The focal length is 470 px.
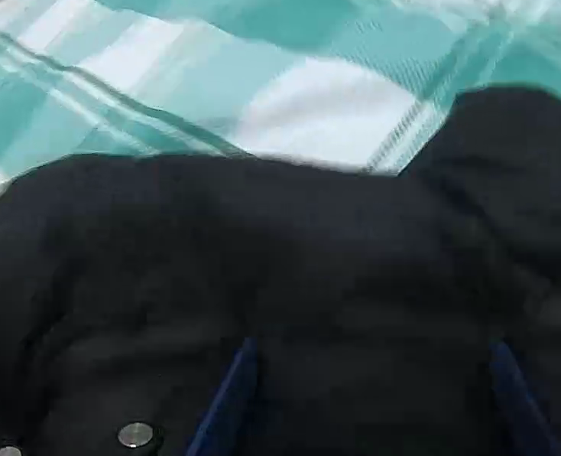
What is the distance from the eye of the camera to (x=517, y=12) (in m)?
0.273

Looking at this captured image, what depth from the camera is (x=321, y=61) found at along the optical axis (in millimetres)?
271

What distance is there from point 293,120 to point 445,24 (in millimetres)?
125

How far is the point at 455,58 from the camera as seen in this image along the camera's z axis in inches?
9.93

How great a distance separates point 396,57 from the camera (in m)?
0.261

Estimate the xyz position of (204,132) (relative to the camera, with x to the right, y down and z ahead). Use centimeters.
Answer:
(-4.4, -5.2, 25.9)

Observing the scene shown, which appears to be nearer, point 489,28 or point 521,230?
point 521,230

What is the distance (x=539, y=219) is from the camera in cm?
15.7

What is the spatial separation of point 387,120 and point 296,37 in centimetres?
9.7

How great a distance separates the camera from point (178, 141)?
26.0cm

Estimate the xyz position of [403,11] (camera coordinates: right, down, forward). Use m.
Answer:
(0.078, -0.147, 0.287)

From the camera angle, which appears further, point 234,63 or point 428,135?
point 234,63

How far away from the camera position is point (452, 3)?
28.6cm

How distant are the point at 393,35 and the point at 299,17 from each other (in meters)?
0.069

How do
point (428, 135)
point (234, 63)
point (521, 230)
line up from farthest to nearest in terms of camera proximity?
point (234, 63), point (428, 135), point (521, 230)

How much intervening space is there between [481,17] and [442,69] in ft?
0.228

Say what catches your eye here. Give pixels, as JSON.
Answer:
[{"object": "jacket", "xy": [380, 255]}]

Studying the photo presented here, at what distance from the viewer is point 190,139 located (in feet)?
0.846
